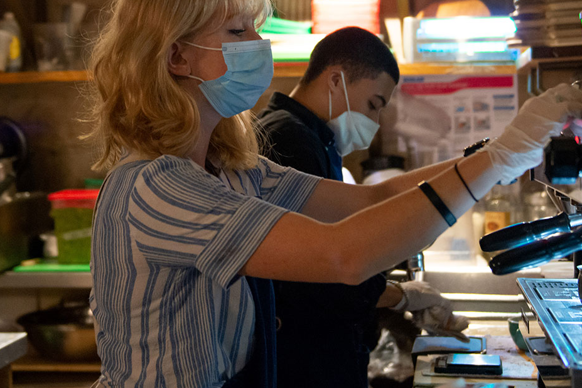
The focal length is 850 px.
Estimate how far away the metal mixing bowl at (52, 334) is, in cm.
376.4
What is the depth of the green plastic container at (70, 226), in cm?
386.9
